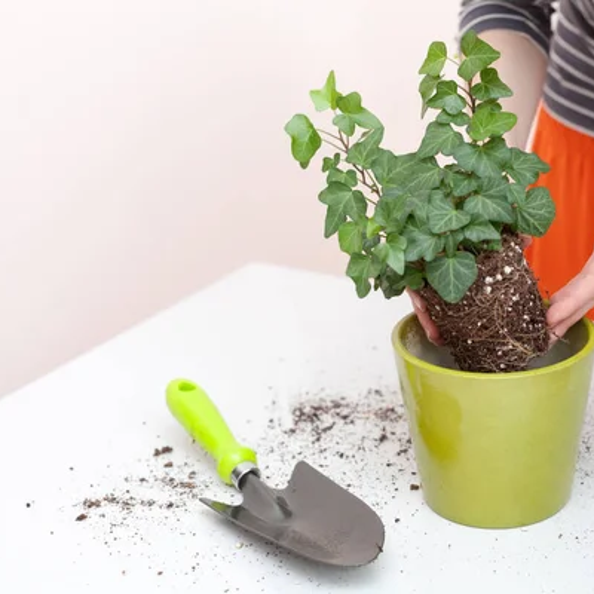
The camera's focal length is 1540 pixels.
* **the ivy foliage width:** 16.7 centimetres
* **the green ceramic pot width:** 13.2 centimetres
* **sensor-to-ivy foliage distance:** 107.2 centimetres
